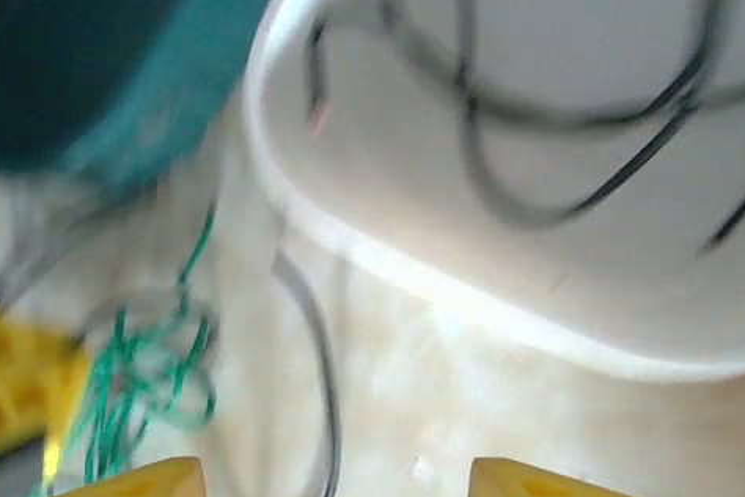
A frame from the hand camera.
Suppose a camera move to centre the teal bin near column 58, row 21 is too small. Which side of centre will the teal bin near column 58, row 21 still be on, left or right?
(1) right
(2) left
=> 2
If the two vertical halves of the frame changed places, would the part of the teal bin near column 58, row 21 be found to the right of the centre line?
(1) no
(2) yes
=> 2
